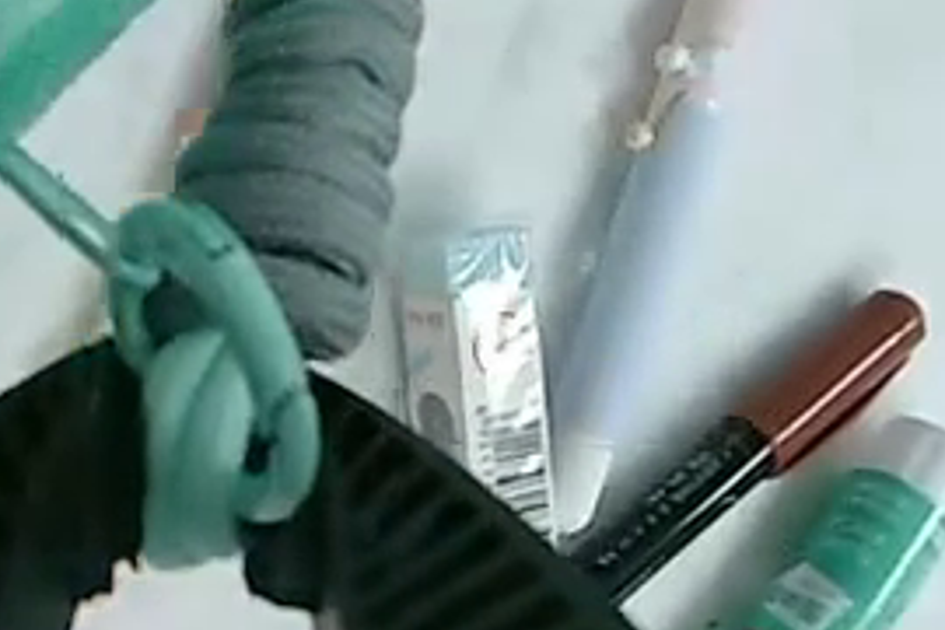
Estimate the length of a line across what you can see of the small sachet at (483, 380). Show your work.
Actual size ≈ 2.3 cm
Edges: (399, 386), (542, 376)
Apparent size = sqrt((542 - 399)^2 + (386 - 376)^2) = 143 px
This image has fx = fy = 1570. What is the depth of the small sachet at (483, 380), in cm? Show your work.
Distance from the camera = focal length * actual size / apparent size = 1570 * 2.3 / 143 = 25.3 cm
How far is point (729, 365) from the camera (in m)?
0.276
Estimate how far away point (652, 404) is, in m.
0.269
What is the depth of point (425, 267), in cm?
24.9
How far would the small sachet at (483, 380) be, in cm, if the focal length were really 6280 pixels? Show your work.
Distance from the camera = focal length * actual size / apparent size = 6280 * 2.3 / 143 = 101.0 cm
